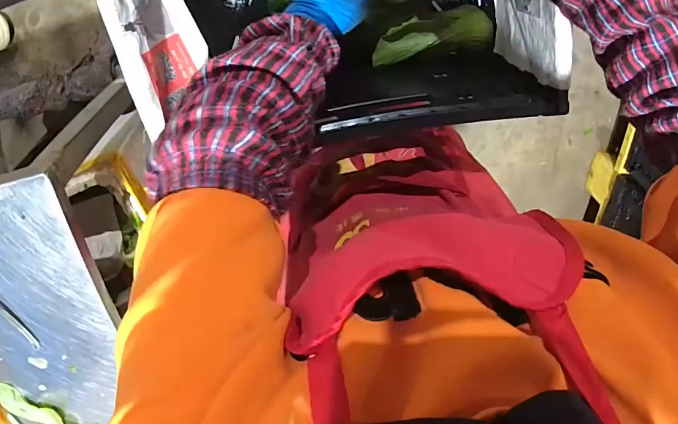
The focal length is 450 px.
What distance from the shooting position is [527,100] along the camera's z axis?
16.01 inches

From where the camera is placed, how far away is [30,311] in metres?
0.488

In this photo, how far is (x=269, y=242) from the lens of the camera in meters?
0.258

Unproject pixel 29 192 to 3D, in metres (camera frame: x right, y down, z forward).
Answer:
(-0.325, -0.038, 0.396)

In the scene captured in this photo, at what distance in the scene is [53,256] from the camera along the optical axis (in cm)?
44.6

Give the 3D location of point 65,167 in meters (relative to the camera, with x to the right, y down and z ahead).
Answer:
(-0.299, -0.064, 0.433)

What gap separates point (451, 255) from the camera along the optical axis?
26.5cm

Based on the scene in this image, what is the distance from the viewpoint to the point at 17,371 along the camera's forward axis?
0.551 m

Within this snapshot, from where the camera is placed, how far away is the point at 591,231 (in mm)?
272

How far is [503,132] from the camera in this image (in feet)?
4.381

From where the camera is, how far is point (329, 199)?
49.9cm
